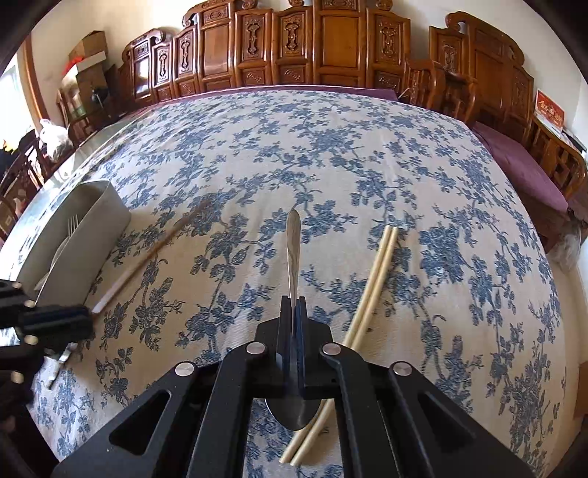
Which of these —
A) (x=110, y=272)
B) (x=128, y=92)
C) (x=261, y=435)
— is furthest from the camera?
(x=128, y=92)

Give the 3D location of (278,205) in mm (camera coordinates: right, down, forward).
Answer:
(-14, -40, 213)

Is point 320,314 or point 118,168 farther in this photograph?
point 118,168

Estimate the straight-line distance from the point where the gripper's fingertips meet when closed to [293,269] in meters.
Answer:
0.026

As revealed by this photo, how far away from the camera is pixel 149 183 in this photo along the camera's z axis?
0.264 meters

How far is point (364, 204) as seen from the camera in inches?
8.20

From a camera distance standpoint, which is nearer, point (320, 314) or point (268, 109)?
point (320, 314)

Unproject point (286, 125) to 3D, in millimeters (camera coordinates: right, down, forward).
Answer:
(-9, -201, 332)

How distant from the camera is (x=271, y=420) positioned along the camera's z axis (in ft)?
0.348

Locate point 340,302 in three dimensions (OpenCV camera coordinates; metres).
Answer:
(0.033, 0.037, 0.152)

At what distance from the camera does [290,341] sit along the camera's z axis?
89mm

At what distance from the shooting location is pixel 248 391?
0.062 metres

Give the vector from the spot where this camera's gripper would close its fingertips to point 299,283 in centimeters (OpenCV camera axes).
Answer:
(0.4, -1.1, 3.4)

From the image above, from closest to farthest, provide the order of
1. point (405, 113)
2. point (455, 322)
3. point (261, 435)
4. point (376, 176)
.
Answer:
point (261, 435) → point (455, 322) → point (376, 176) → point (405, 113)

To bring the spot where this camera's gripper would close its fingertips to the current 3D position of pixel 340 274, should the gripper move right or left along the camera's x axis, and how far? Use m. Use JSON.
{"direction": "right", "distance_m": 0.034}

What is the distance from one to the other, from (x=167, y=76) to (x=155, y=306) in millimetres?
1685

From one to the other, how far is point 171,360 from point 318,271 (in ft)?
0.418

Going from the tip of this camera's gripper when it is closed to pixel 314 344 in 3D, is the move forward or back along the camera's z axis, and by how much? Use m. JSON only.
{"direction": "back", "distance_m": 0.044}

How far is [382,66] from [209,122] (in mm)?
962

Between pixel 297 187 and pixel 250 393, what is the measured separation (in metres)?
0.199

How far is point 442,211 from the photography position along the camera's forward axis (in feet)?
0.653

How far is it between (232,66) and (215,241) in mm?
1314

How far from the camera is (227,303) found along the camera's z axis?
0.155 metres

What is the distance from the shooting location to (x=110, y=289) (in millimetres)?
165

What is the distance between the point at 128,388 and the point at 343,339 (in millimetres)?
165

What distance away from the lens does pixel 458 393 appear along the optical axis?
0.099 metres

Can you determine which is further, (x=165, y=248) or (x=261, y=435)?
(x=165, y=248)
